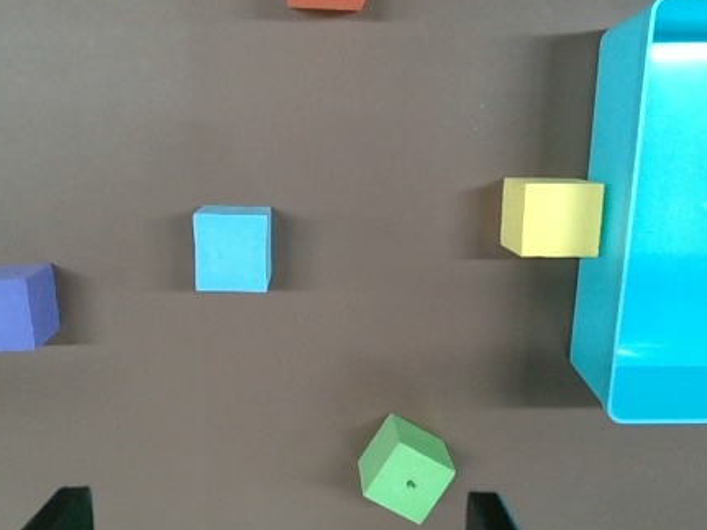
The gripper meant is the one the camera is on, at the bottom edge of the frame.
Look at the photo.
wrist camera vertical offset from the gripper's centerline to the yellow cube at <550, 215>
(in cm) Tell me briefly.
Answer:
Jog 6.7 centimetres up.
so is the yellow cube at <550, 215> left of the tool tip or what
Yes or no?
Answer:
no
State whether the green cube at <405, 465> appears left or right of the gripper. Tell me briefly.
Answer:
Pretty sure it's right.
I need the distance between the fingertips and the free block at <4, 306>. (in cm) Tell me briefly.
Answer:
About 42.9 centimetres.
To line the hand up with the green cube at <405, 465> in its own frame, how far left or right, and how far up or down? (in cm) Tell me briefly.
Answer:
Go 8.3 centimetres right and 14.9 centimetres down.
